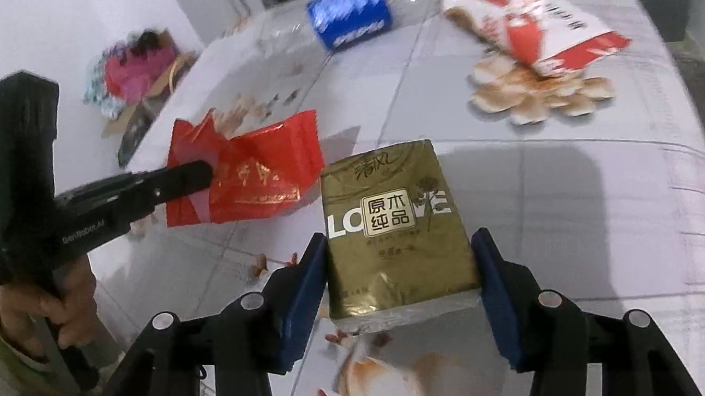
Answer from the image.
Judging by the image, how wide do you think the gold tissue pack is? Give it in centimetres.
4.9 centimetres.
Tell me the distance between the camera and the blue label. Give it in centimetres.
29.2 centimetres.
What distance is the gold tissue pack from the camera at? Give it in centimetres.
11.4 centimetres.
